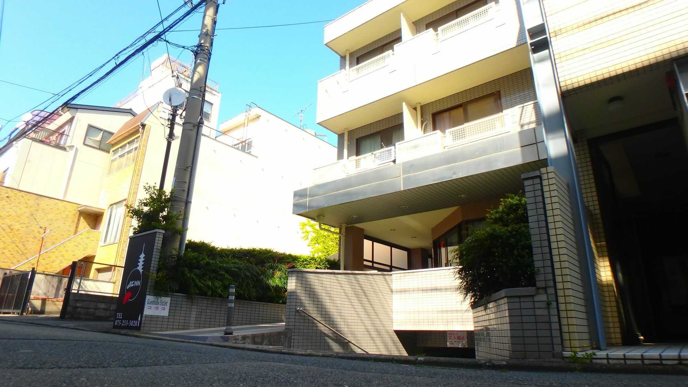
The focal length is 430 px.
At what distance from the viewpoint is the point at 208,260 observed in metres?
11.5

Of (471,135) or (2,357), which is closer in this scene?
(2,357)

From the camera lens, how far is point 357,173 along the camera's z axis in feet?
42.2

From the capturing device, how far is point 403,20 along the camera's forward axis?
1390cm

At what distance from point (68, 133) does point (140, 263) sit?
22018mm

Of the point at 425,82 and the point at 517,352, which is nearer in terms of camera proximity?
the point at 517,352

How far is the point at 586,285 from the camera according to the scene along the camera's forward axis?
5.35 meters

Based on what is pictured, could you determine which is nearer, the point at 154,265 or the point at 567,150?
the point at 567,150

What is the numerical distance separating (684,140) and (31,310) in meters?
19.5

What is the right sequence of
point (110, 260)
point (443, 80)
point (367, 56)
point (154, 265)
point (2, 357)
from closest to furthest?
point (2, 357)
point (154, 265)
point (443, 80)
point (367, 56)
point (110, 260)

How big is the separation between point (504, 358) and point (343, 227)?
34.1 ft

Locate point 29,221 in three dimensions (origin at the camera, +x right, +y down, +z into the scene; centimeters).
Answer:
(-1674, 148, 2281)

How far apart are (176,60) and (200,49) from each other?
31631 mm

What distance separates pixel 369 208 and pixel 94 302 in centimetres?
892

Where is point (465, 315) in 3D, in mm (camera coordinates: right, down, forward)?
(2851, 2871, 10078)

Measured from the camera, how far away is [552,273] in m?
4.82

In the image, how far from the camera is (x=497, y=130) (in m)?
10.8

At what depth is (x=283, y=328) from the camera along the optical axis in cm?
1073

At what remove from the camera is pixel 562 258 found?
4.84m

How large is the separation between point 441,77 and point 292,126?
18.9 m

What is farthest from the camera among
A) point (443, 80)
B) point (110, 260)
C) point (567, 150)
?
point (110, 260)

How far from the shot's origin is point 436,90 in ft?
41.8

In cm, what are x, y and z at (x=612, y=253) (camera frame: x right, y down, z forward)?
(438, 98, 700)
